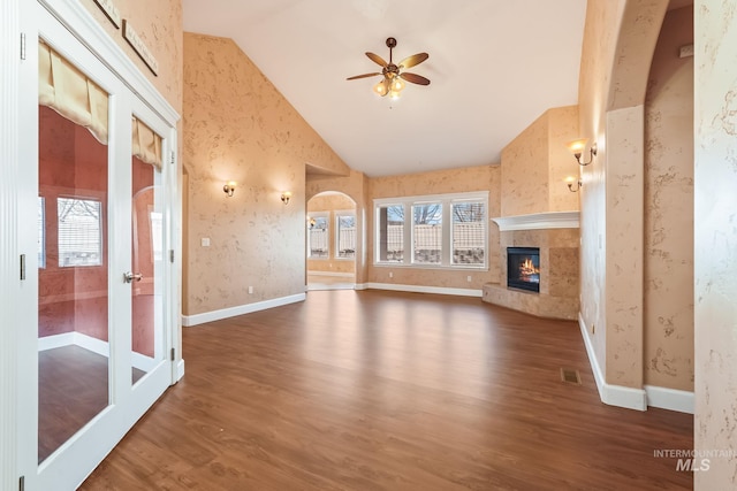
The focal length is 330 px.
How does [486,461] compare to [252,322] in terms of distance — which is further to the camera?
[252,322]

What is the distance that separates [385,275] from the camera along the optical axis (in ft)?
29.7

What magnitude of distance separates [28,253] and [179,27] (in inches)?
102

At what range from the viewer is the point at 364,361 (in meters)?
3.50

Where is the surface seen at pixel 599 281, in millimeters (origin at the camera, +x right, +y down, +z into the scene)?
(2057, 318, 2924)

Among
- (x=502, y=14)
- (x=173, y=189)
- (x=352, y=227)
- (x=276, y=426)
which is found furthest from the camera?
(x=352, y=227)

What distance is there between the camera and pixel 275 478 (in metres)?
1.77

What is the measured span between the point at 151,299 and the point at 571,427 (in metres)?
3.25

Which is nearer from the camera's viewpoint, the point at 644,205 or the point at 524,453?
the point at 524,453

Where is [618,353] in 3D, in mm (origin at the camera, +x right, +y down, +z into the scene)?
(1941, 839, 2543)

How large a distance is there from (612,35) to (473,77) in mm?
3212

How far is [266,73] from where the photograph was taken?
20.5ft

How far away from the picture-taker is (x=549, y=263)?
5531 mm

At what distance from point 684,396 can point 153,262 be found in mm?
4174

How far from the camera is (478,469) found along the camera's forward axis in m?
1.83

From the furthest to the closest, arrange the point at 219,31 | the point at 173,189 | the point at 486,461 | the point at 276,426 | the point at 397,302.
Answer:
the point at 397,302, the point at 219,31, the point at 173,189, the point at 276,426, the point at 486,461

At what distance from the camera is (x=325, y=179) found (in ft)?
29.3

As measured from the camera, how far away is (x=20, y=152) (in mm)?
1333

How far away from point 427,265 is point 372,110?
4012 mm

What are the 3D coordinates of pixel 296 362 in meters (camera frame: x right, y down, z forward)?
(-0.76, 1.24, 3.45)

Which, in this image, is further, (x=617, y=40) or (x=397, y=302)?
(x=397, y=302)

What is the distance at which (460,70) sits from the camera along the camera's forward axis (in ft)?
17.3

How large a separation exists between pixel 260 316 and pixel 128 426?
3.39 m
